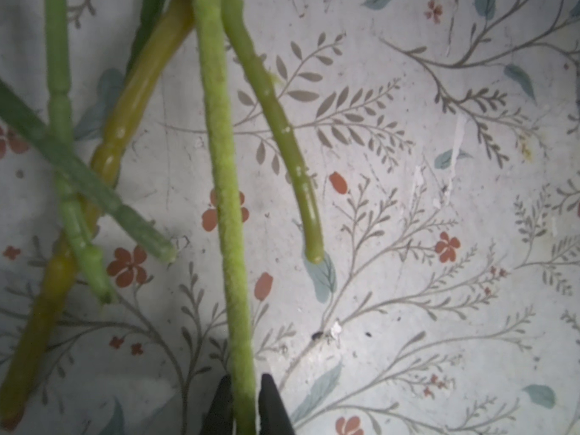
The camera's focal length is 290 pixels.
1. Taking pixel x=154, y=108 as the reference, how far behind it is pixel x=513, y=62 in depth?
Depth-wise, pixel x=513, y=62 exceeds pixel x=154, y=108 by 3.1in.
2. Would you say pixel x=553, y=81 lies more than 3in from where the camera is?
yes
3. Please report how much more distance separates the camera from pixel x=333, y=385 than from pixel x=60, y=425.
The distance from the camera to pixel x=333, y=385 minus the distance to pixel x=60, y=425 comes out to 1.6in.
4. is pixel x=164, y=230 more distant from the lens than pixel x=37, y=318
yes
